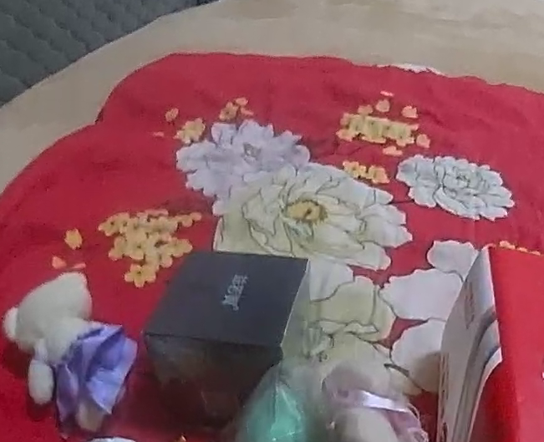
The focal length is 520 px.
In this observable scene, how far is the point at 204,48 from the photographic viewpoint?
33.72 inches

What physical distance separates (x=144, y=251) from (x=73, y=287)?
85 millimetres

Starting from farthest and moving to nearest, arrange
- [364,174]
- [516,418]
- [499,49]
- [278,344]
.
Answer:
[499,49], [364,174], [278,344], [516,418]

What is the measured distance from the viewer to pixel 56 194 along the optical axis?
0.47m

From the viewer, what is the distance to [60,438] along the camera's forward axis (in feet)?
0.87

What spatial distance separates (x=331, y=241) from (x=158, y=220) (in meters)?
0.14

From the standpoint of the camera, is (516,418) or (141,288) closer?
(516,418)

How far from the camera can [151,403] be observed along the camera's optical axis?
0.928 ft

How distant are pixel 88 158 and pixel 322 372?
0.40m

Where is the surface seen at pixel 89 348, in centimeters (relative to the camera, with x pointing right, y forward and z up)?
(-10.2, 26.8, -6.3)

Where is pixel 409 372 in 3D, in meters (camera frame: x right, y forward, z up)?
(0.078, 0.277, -0.085)

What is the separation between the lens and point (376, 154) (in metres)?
0.50

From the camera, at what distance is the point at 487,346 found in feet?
0.63

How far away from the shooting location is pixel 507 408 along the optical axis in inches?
6.44

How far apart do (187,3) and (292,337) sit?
4.135 ft

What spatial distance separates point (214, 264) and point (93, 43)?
870 millimetres

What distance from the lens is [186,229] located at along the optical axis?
41.5 cm

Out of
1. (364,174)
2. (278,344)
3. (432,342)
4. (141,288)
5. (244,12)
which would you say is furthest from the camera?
(244,12)

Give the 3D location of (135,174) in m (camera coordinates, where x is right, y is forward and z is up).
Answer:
(-0.135, 0.504, 0.052)

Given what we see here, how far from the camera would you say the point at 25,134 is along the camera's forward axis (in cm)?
63.3

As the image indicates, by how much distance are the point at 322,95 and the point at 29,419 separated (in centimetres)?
47.3

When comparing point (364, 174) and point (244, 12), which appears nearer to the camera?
point (364, 174)

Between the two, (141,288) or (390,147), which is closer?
(141,288)
